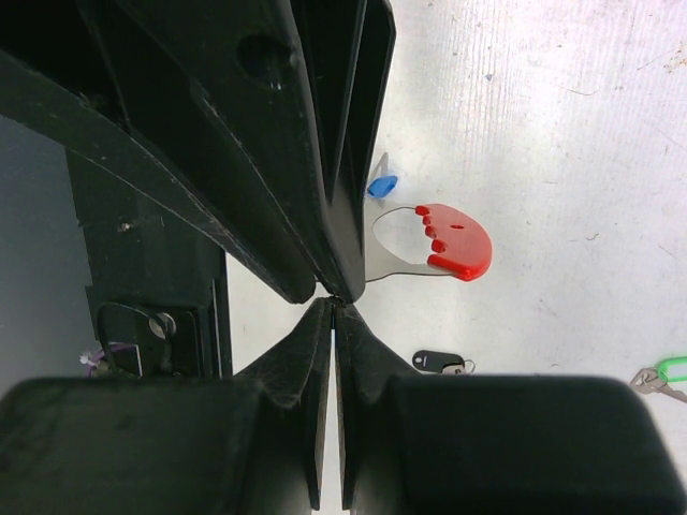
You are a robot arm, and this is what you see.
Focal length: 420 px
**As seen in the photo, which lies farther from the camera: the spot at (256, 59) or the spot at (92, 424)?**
The spot at (256, 59) lies farther out.

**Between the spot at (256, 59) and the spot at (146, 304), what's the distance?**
42.9 cm

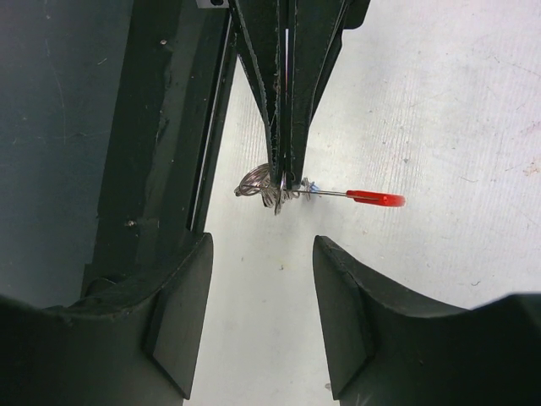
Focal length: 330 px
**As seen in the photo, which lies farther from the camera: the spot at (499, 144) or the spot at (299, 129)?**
The spot at (499, 144) lies farther out.

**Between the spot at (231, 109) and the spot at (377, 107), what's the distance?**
17.7 cm

